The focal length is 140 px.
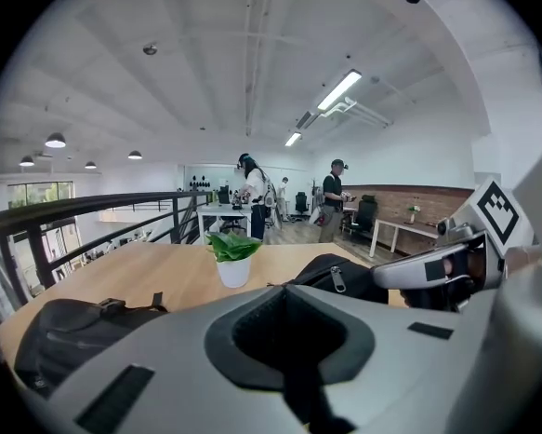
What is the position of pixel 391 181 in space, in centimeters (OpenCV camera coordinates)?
(255.0, -77.5, 233.0)

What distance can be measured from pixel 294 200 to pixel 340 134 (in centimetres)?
302.6

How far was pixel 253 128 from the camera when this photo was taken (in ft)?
15.62

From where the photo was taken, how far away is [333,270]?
14.0cm

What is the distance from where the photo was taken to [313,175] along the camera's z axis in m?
5.68

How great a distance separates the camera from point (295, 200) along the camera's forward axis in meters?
5.73

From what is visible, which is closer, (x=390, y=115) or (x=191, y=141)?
(x=390, y=115)

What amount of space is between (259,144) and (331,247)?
5.81 m

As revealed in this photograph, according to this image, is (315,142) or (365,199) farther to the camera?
(315,142)

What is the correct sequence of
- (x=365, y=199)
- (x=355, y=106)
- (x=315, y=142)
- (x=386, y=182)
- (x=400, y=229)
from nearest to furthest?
(x=355, y=106), (x=400, y=229), (x=386, y=182), (x=365, y=199), (x=315, y=142)

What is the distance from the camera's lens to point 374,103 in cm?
208.4

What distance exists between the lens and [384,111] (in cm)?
212.0

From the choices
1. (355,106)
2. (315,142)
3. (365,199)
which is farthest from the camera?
(315,142)

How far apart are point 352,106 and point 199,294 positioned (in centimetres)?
327.3

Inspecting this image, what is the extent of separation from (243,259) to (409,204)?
10.469 ft

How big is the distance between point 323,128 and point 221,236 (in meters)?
4.78

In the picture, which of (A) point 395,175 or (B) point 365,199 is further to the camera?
(B) point 365,199

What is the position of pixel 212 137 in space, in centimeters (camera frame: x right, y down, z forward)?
(-252.8, -337.7, 533.0)

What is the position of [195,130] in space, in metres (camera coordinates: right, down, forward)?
(-3.232, -3.630, 5.070)

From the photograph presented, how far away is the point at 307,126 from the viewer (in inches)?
123.17

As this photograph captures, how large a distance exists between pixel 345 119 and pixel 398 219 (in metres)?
2.87

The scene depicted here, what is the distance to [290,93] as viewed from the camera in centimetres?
268.3

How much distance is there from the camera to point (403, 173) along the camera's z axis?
6.678 feet
